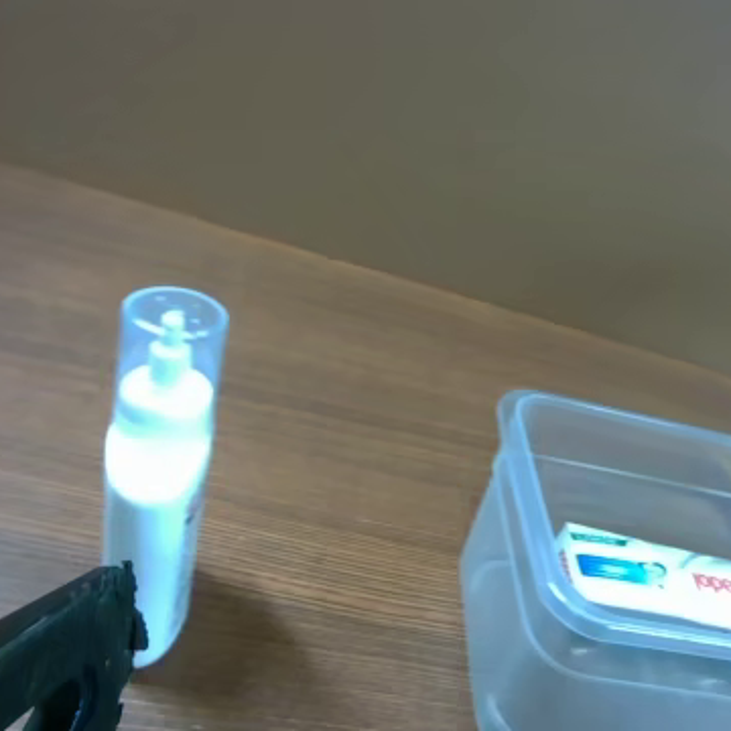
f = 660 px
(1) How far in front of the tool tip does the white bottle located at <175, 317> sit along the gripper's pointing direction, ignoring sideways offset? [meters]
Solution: The white bottle located at <175, 317>: 0.11 m.
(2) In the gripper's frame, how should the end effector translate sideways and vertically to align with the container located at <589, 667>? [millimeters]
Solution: It's 43 mm to the right and 107 mm down.
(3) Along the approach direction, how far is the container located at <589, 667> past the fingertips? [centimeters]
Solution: 8 cm ahead.
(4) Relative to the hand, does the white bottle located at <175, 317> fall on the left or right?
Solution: Left, judging by the image.
